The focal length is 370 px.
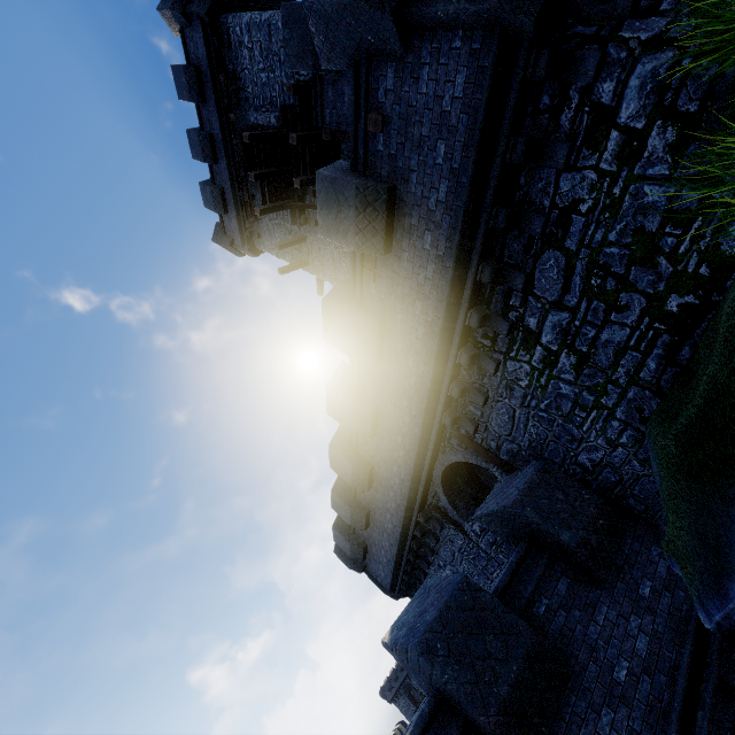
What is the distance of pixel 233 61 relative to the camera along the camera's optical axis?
51.4 feet

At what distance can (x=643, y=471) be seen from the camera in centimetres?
681

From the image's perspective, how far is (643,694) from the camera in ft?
17.0

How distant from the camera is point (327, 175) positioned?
7.48 metres

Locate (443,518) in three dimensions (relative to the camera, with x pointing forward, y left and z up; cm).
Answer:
(1184, -246, -487)

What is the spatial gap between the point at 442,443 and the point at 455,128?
7585 millimetres

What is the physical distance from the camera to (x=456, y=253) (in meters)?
6.80

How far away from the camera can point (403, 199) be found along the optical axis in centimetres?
711

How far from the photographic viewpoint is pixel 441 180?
6.41m

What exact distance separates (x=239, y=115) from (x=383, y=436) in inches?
637

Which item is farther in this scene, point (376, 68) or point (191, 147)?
point (191, 147)

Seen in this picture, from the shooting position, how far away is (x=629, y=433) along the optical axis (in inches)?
262

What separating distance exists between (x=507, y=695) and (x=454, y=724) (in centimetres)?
81

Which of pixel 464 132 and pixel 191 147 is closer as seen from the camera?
pixel 464 132

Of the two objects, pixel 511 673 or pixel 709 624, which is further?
pixel 511 673

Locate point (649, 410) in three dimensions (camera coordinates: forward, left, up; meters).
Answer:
(6.26, -4.80, -0.73)

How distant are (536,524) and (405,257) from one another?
5.69 metres

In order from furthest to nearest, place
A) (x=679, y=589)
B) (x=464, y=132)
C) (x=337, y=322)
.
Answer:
1. (x=337, y=322)
2. (x=679, y=589)
3. (x=464, y=132)

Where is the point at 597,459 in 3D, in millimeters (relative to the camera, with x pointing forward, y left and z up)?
(7348, -4604, -1848)

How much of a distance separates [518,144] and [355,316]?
15.8 ft

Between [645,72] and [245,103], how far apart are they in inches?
664

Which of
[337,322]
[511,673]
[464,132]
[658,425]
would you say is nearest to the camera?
[511,673]

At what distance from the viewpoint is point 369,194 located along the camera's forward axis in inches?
280
